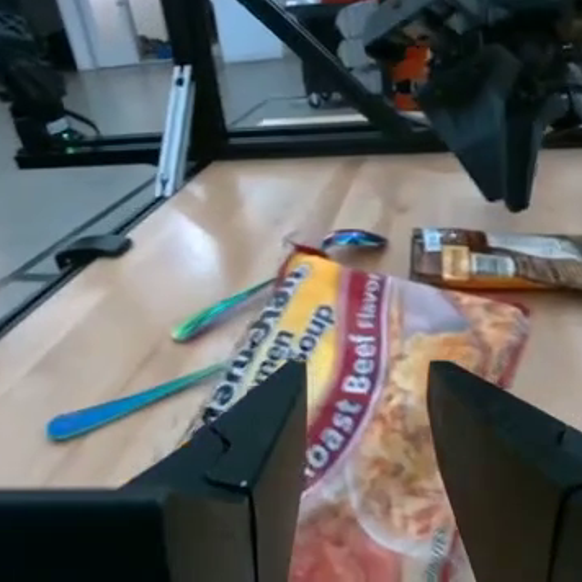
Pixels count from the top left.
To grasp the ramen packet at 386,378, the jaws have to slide right.
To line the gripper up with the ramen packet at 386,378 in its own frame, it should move 14 mm to the right and 37 mm down.
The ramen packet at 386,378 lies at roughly 183 mm from the camera.
